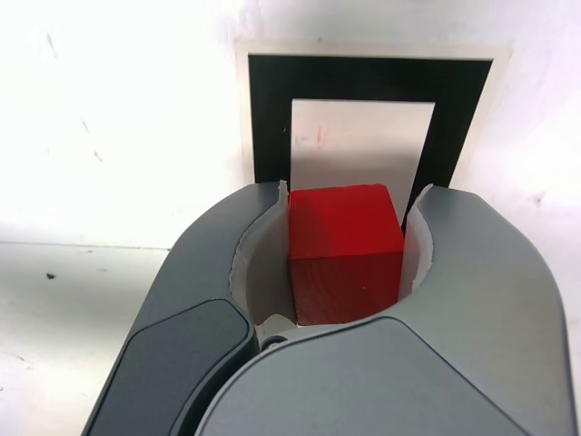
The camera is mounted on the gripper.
Guess how far the spot at x=31, y=211 is from the lens.
Answer:
7.7 in
Guess how far the spot at x=440, y=160 is from the lens.
Answer:
6.6 in
Guess how far the spot at x=123, y=294 is from the lens.
Answer:
9.4 in
Guess how far the spot at x=33, y=173 is from the lens.
Answer:
7.1 in
Guess how far the spot at x=303, y=32 is from the lens.
Answer:
5.3 in
